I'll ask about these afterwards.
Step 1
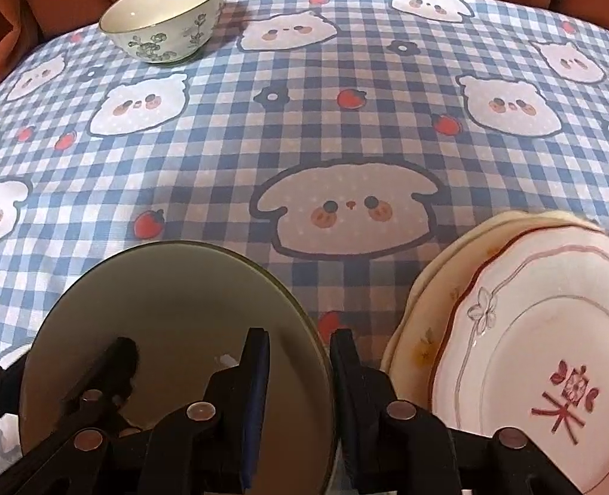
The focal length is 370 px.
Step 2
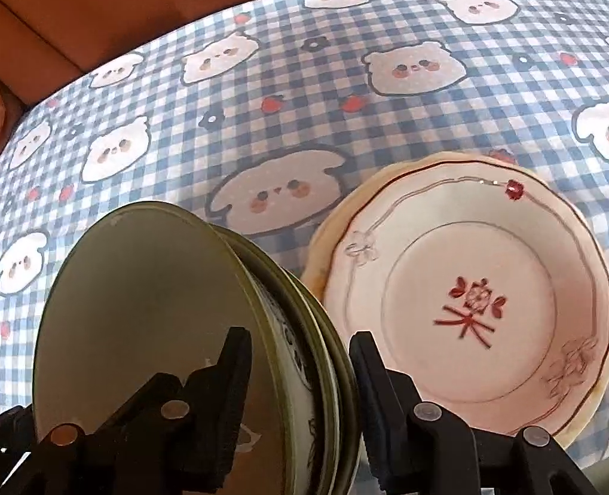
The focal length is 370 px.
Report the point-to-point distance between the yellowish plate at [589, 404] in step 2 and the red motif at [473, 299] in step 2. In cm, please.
I get 10.1 cm.
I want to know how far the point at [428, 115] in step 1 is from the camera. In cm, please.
27.0 cm or so.
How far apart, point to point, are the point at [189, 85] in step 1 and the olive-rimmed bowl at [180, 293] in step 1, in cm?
About 24.3 cm.
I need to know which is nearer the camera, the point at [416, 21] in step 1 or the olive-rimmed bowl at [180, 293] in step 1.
The nearer one is the olive-rimmed bowl at [180, 293] in step 1.
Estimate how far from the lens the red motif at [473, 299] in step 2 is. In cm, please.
About 20.9 cm.
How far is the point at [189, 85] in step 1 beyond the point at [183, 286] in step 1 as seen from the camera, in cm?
About 16.8 cm further away.
